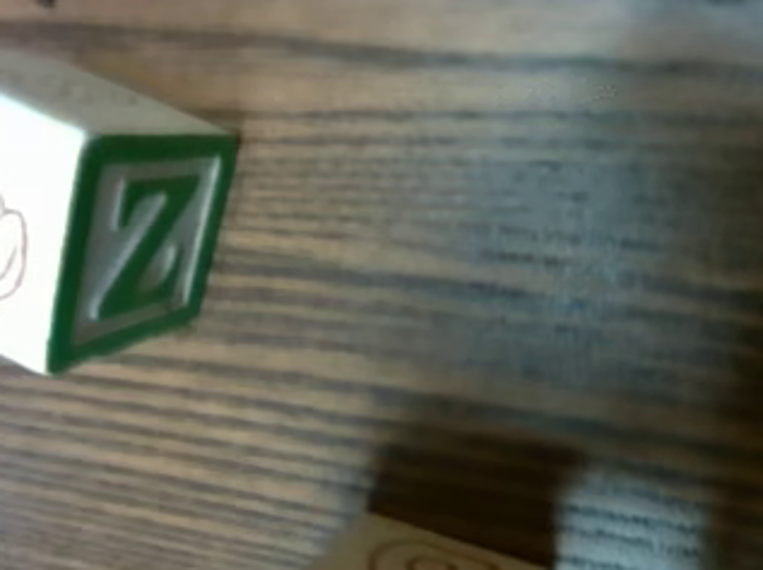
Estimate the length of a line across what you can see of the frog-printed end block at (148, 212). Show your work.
Real size: about 2.8 cm
Edge pixels: (126, 345), (161, 136)
Apparent size = sqrt((161 - 126)^2 + (345 - 136)^2) = 212 px
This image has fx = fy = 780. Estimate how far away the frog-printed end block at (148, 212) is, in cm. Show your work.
Depth = focal length * real size / apparent size = 780 * 2.8 / 212 = 10.3 cm
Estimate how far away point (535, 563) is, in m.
0.112
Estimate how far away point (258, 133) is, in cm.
10.8
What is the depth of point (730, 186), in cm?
9.1
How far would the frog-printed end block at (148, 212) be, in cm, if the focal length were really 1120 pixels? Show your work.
Depth = focal length * real size / apparent size = 1120 * 2.8 / 212 = 14.8 cm
